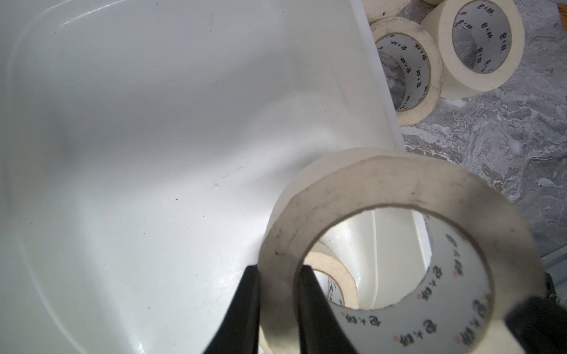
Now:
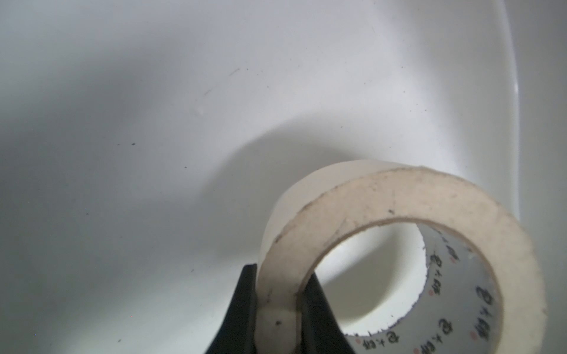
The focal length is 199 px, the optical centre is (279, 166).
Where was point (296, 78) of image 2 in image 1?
[273, 180]
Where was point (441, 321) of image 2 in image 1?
moved
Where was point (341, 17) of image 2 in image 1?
[303, 151]
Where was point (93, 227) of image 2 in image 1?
[148, 241]
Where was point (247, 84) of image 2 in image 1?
[246, 179]
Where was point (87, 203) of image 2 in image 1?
[148, 228]
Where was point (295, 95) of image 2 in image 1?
[271, 188]
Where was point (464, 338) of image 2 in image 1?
moved
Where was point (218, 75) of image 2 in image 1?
[231, 171]
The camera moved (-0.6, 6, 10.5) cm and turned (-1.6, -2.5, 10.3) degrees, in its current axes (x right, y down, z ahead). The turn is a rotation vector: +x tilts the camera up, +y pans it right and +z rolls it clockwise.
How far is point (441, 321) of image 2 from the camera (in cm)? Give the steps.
Same point in image 1: it moved, so can't triangulate
Estimated depth ≈ 9.3 cm
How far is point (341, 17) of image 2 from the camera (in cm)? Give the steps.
Same point in image 1: (303, 151)
Lens distortion: small, but non-square pixels can throw off triangulation
Estimated depth ≈ 12.6 cm
